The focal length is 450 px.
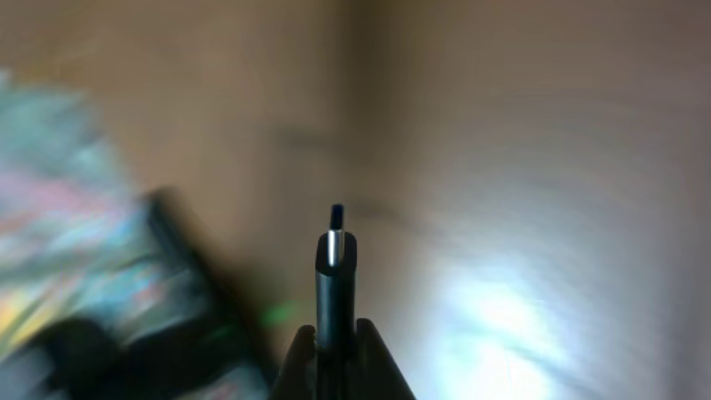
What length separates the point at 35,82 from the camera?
2.282 feet

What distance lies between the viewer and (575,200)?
9.45 inches

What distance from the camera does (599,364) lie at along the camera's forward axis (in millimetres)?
237

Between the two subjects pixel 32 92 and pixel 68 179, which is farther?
pixel 68 179

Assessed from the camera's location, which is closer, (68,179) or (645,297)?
(645,297)

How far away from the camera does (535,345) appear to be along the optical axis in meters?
0.26

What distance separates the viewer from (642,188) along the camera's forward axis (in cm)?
22.1

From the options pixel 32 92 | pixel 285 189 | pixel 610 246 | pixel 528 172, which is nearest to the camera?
pixel 610 246

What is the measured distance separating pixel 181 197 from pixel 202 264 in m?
0.09

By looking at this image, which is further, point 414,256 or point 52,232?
point 52,232

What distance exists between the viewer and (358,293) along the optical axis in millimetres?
335

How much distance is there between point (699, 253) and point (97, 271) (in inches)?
45.43

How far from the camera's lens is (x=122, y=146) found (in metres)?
0.58

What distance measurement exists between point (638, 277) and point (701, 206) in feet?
0.14

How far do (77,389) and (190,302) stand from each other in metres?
0.14

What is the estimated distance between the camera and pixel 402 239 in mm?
308

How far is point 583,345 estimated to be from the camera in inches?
9.50

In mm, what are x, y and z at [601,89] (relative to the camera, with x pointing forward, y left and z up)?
(230, -121, 55)

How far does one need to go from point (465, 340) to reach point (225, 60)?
324 mm

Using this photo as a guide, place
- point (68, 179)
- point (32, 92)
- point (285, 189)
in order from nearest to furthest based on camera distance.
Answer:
point (285, 189)
point (32, 92)
point (68, 179)

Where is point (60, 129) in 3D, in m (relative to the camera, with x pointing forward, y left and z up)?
(0.772, 0.535, 0.127)

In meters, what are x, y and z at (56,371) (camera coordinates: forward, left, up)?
(0.298, 0.208, -0.119)

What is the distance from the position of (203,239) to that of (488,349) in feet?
1.01
